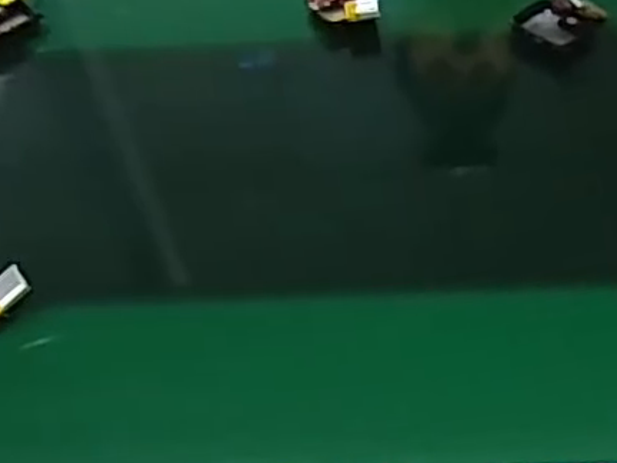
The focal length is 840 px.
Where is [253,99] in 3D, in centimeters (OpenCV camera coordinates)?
(-4.1, -10.1, 67.3)

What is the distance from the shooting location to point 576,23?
0.52m

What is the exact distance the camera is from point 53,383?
1.408ft

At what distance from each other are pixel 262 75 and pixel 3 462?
364 mm

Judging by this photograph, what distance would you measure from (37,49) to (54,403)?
0.844 feet

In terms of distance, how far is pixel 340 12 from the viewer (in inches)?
21.47

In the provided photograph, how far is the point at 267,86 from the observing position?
0.67 meters

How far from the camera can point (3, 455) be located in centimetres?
41.1

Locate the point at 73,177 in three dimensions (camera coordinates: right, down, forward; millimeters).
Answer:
(-155, -34, 586)

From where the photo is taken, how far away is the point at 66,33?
64.8 centimetres

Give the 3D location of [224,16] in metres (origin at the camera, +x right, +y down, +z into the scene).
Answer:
(-0.060, -0.158, 0.653)

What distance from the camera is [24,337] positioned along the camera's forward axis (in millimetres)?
425

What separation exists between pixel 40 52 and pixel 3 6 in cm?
3.7

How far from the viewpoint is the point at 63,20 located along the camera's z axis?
646mm

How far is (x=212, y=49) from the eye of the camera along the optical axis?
66.2 centimetres
